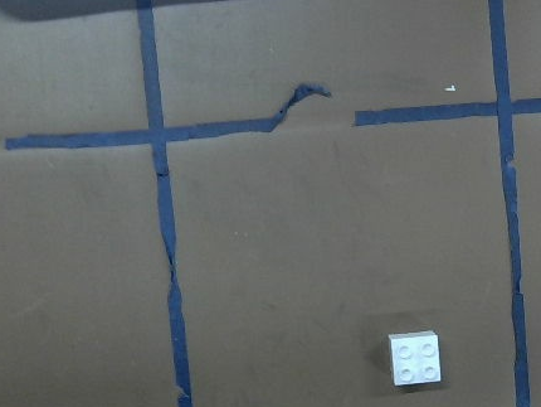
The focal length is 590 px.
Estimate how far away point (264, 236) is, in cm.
40.2
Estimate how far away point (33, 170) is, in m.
0.39
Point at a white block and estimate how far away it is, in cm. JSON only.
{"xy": [415, 350], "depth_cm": 39.0}
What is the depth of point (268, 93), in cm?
39.7
